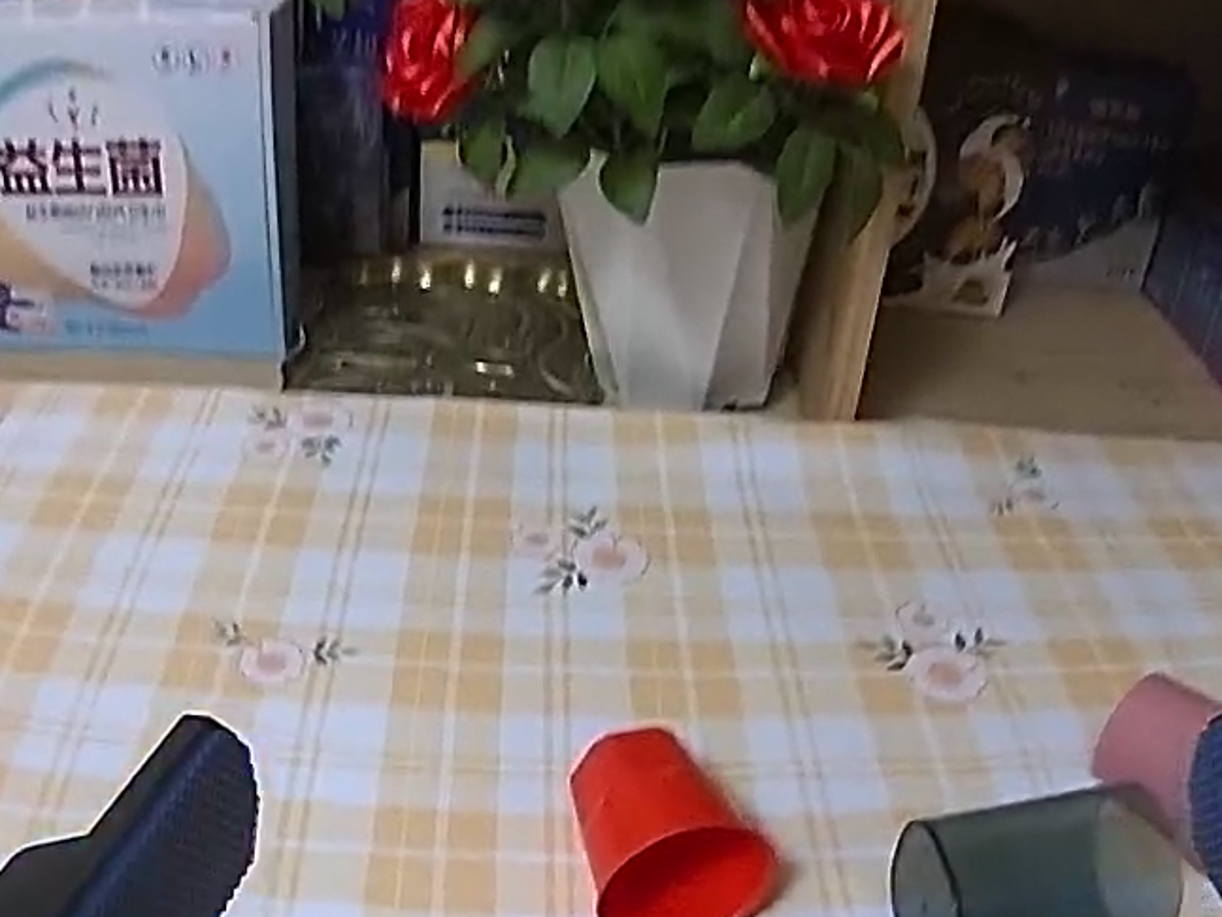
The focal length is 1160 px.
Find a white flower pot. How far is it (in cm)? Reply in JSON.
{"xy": [687, 300], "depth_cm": 68.3}
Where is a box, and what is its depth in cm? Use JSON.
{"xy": [100, 155], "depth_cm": 66.2}
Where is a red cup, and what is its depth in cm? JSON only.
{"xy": [677, 872], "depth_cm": 41.6}
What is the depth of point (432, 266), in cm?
87.9
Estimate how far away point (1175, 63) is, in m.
0.972
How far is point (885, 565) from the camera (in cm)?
60.7
